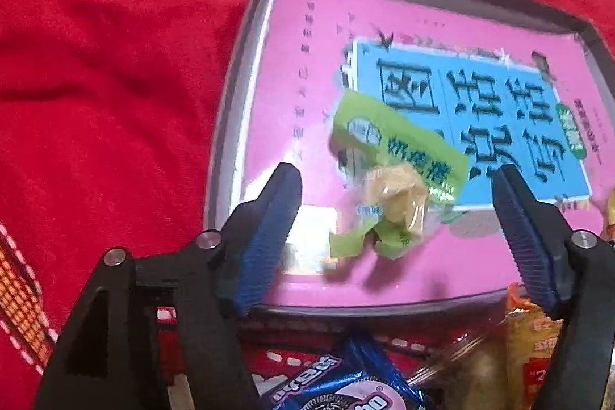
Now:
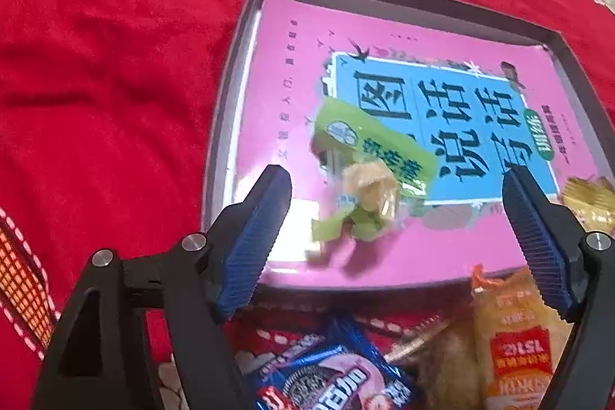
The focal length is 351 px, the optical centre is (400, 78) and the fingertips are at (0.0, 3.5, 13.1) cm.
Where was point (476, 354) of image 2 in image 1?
[506, 379]
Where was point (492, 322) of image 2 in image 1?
[526, 346]
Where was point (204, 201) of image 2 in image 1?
[207, 206]
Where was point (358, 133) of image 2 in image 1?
[381, 131]
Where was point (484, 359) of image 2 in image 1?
[514, 384]
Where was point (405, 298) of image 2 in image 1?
[431, 316]
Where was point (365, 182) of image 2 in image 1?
[391, 190]
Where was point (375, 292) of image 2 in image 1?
[398, 311]
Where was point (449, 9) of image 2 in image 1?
out of view
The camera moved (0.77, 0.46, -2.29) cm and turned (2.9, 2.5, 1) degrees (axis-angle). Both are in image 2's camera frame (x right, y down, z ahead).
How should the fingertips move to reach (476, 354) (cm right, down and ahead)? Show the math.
Same point in image 1: (506, 379)
Lens distortion: too large to triangulate
Depth: about 12.1 cm
Right of the camera: about 3.5 cm
Down from the camera: about 12.6 cm
Offset = (right, down, depth) - fingertips = (3.5, 12.6, 12.1) - (0.0, 3.5, 13.1) = (3.5, 9.1, -1.0) cm
Between the fingers? no
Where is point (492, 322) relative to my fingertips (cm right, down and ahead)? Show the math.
Same point in image 1: (526, 346)
Lens distortion: too large to triangulate
Depth: about 12.1 cm
Right of the camera: about 4.0 cm
Down from the camera: about 10.5 cm
Offset = (right, down, depth) - fingertips = (4.0, 10.5, 12.1) - (0.0, 3.5, 13.1) = (4.0, 7.0, -1.0) cm
Between the fingers? no
